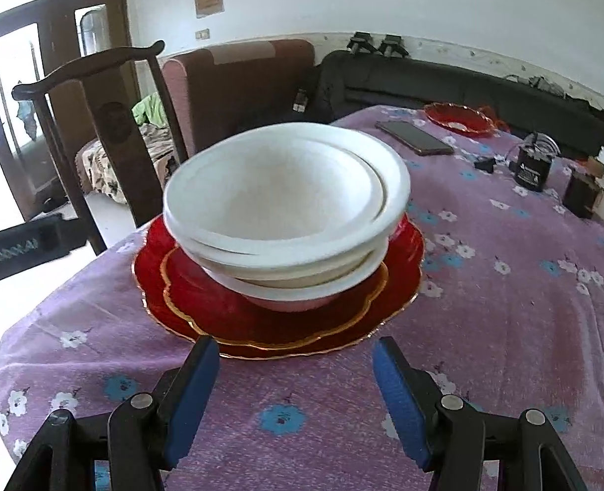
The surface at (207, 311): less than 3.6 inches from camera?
No
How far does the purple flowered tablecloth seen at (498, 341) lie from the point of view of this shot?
Roughly 7.2 inches
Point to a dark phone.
(413, 137)
